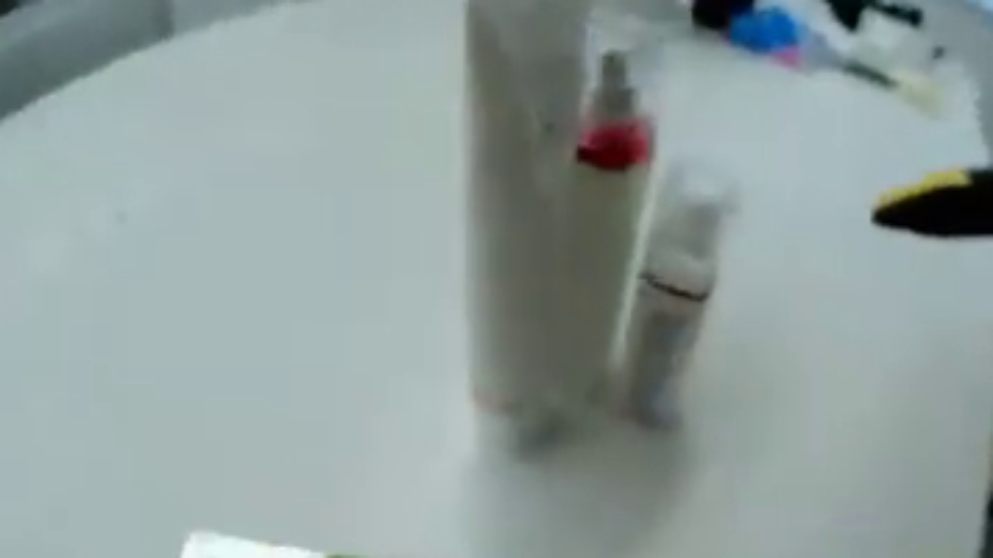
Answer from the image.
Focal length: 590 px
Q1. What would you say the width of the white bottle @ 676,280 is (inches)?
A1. 1.0

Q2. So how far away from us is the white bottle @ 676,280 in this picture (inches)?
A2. 8.5

